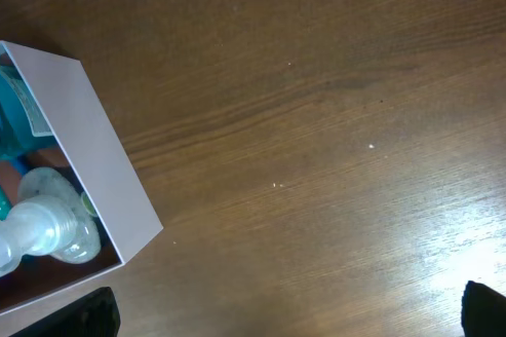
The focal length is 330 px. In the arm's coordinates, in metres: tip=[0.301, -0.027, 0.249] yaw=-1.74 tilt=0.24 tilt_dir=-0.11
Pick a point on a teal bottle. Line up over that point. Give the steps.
Teal bottle: pixel (0, 129)
Spot straight below the gripper: (282, 170)
Gap right in the picture ≈ -0.193 m
Gap up in the picture ≈ 0.045 m
Picture right, in the arm's axes = (cos(yaw), sin(yaw)) = (cos(-1.74), sin(-1.74)) = (-0.168, -0.986)
Picture up, in the arm's axes = (-sin(yaw), cos(yaw)) = (0.986, -0.168)
Move = gap right × picture right + gap up × picture up = -0.193 × (-0.168, -0.986) + 0.045 × (0.986, -0.168) = (0.077, 0.183) m
Target = tip + move = (0.301, -0.027) + (0.077, 0.183) = (0.378, 0.156) m
Length of the move = √(0.077² + 0.183²) = 0.199 m
Lined up already (within 0.02 m)? 0.199 ≥ 0.02, so no
